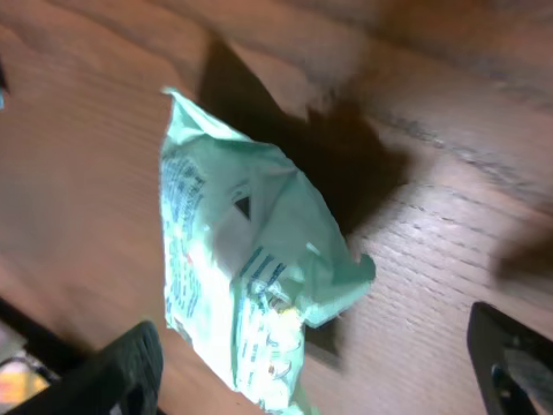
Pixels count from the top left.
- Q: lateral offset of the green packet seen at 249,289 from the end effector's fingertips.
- left by 1.1cm
